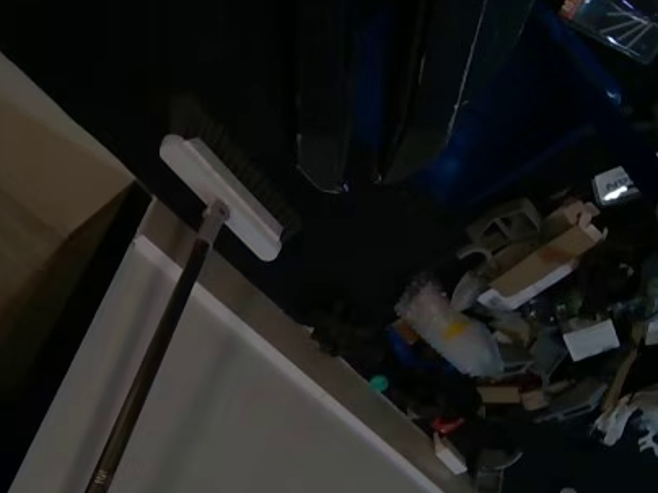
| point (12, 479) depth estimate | 22 in |
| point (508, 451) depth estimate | 47 in |
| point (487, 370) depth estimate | 37 in |
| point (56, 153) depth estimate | 35 in |
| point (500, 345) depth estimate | 40 in |
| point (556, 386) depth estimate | 41 in |
